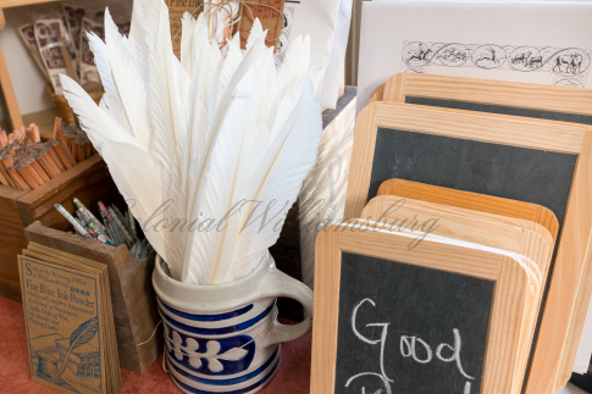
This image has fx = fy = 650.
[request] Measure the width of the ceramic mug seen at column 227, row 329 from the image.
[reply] about 13.5 cm
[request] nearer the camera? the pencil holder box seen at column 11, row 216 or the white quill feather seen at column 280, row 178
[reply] the white quill feather
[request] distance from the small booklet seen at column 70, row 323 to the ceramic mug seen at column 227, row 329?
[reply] about 15.1 cm
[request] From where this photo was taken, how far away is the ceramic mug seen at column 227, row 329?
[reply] about 54.4 cm
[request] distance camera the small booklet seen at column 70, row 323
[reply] about 58.8 cm
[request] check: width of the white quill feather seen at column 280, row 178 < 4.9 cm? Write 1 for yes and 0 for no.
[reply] 1
